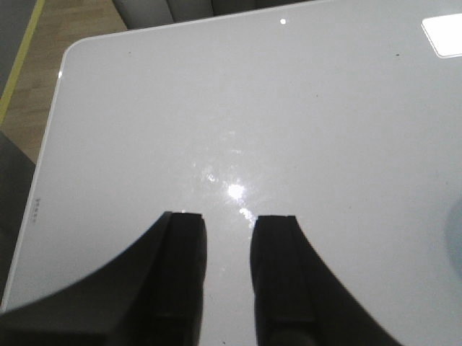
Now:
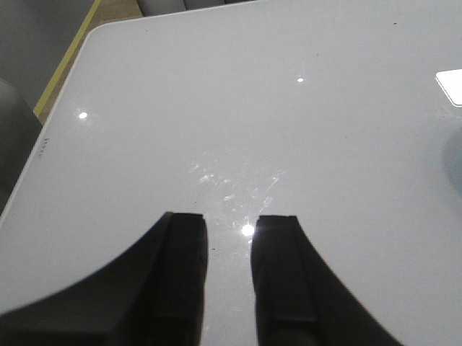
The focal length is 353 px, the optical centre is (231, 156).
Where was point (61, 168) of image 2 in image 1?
[61, 234]
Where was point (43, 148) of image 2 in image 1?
[38, 208]
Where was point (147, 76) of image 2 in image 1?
[139, 113]
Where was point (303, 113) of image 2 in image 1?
[306, 170]
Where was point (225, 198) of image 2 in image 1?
[232, 277]
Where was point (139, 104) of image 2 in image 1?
[134, 151]
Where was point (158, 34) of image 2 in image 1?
[146, 55]
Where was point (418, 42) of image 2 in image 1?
[423, 79]
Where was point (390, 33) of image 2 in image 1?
[394, 66]
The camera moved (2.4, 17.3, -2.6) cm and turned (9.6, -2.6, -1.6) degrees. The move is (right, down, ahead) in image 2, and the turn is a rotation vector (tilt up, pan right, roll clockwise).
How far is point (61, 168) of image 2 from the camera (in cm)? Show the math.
In image 1: (61, 234)
Lens distortion: small
Corrected for the turn = (61, 234) rotated by (-9.6, 2.6, 1.6) degrees = (69, 292)
Parallax in y = 292 − 168 = 124 px
Pixels from centre = 292 − 156 = 136 px
Depth = (focal length × move down − pixels from centre × move ahead) ÷ parallax = (353 × 17.3 − 136 × (-2.6)) ÷ 124 = (6106.9 − (-353.6)) ÷ 124 = 6460.5 ÷ 124 = 52.1 cm
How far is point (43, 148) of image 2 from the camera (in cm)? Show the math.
In image 1: (38, 208)
Lens distortion: small
Corrected for the turn = (38, 208) rotated by (-9.6, 2.6, 1.6) degrees = (49, 263)
Parallax in y = 263 − 148 = 115 px
Pixels from centre = 263 − 156 = 107 px
Depth = (focal length × move down − pixels from centre × move ahead) ÷ parallax = (353 × 17.3 − 107 × (-2.6)) ÷ 115 = (6106.9 − (-278.2)) ÷ 115 = 6385.1 ÷ 115 = 55.5 cm
